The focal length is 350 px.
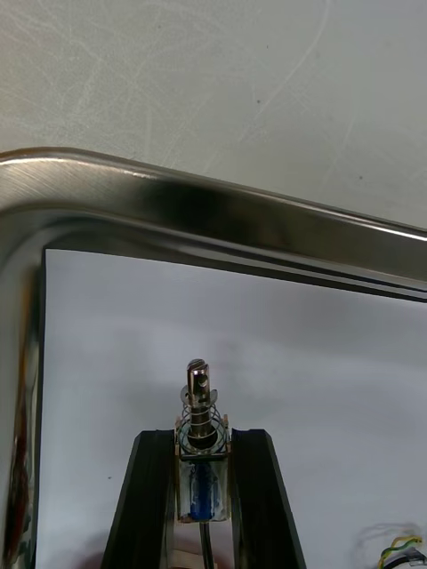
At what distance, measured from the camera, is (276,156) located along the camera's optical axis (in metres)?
0.10

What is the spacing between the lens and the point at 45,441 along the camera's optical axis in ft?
0.39

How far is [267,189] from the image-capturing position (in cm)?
10.1

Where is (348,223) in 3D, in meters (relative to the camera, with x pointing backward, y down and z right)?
(-0.073, -0.011, 0.030)

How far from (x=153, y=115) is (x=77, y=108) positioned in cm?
2.0

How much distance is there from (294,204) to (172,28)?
5.7 centimetres

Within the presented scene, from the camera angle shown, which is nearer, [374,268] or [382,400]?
[374,268]

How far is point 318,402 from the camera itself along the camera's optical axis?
0.12 m

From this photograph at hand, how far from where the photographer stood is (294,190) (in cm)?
10.2

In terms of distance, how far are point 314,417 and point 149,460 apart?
0.07 meters

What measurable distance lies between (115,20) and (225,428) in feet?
0.36

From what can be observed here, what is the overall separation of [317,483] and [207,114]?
14.0cm

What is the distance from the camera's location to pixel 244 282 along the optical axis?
0.11 metres

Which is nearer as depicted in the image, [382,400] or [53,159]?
[53,159]

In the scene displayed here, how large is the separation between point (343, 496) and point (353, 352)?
0.07 meters

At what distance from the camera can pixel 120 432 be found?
0.12 meters

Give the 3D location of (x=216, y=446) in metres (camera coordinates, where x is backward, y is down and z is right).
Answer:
(-0.093, 0.046, 0.003)

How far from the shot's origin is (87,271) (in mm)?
101

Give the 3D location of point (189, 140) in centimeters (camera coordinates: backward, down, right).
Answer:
(-9.6, -3.7, -0.4)

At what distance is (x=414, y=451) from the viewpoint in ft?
0.45

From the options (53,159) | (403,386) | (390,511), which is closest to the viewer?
(53,159)

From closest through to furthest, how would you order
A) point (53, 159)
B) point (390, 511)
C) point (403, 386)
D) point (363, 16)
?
point (53, 159) < point (363, 16) < point (403, 386) < point (390, 511)
